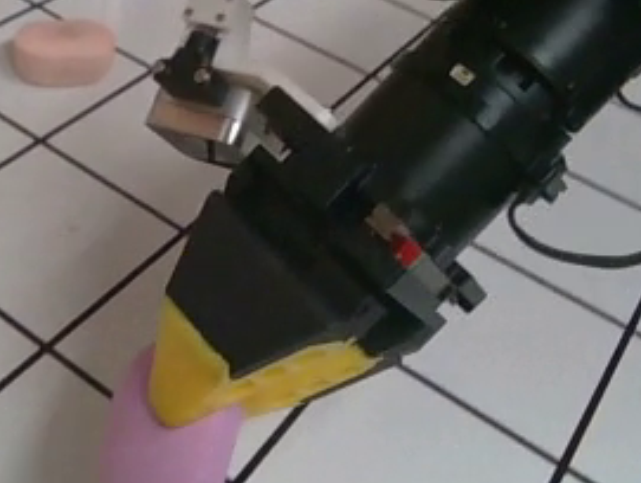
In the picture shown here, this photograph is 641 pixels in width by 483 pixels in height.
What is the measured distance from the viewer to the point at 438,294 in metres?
0.293

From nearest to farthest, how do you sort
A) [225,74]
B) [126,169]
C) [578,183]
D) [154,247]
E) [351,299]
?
[351,299] → [225,74] → [154,247] → [126,169] → [578,183]

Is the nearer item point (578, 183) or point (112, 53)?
point (112, 53)

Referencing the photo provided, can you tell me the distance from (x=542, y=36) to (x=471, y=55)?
0.021 m

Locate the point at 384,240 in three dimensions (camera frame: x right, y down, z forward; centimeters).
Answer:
(1.7, -0.1, 26.8)

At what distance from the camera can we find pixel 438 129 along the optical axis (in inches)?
11.15

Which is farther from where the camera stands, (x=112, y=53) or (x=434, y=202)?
(x=112, y=53)

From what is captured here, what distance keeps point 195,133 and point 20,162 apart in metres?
0.189

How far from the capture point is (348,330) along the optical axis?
0.914 ft

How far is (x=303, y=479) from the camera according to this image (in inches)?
15.11

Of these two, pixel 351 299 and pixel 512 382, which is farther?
pixel 512 382

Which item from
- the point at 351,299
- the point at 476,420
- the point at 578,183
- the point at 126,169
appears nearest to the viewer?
the point at 351,299

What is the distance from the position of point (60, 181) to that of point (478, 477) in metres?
0.244

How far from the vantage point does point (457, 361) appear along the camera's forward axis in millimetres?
448

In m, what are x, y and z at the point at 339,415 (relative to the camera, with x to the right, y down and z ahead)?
(0.007, 0.073, 0.410)

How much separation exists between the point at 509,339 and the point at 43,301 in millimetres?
219

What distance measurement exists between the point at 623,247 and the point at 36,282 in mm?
314

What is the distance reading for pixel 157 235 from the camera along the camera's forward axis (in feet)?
1.512

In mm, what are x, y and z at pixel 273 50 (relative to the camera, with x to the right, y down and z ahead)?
(-31, -125, 606)

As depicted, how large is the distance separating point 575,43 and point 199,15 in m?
0.128

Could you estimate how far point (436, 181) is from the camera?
11.12 inches

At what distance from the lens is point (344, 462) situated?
394mm

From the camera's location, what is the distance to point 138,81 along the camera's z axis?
1.801 feet
